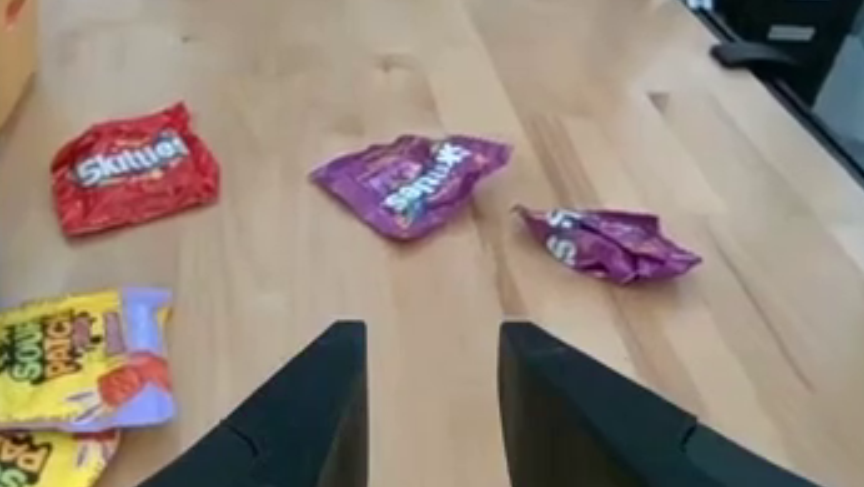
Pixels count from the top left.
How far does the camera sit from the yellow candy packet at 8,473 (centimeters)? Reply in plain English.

I'd say 25.5 centimetres.

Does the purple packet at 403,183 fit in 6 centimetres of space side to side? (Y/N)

N

